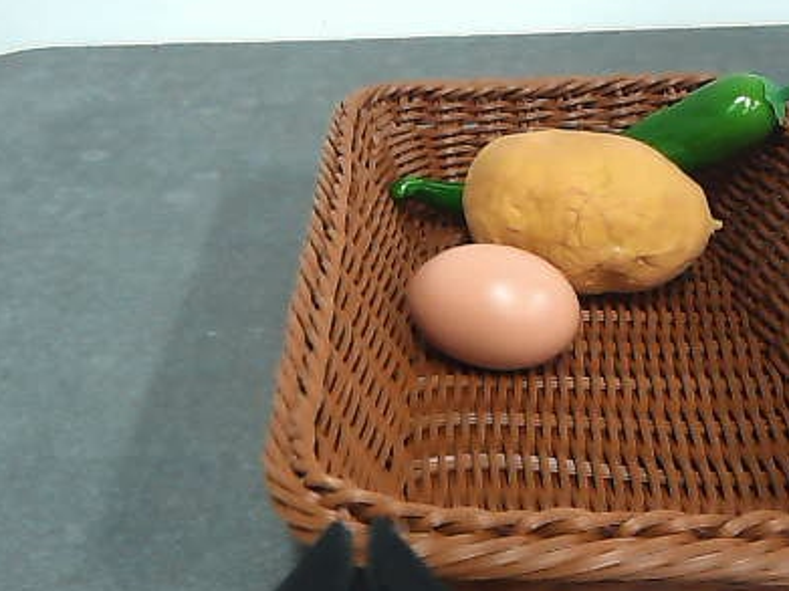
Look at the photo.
**Question:** Is the egg found to the left or right of the green pepper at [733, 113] in this wrist-cam image?
**Answer:** Left.

**Question:** Is the egg too wide to fit in the gripper, which opens to 20 millimeters?
**Answer:** Yes.

**Question:** If someone slid the green pepper over to the egg, would it travel up or down in the frame?
**Answer:** Down.

**Question:** Which way does the wicker basket at [751, 456] have to go in the picture to reach the egg? Up or down?
**Answer:** Up.

**Question:** For a robot that picked up the egg, which way would it carry it to reach the wicker basket at [751, 456], left or right in the frame?
**Answer:** Right.

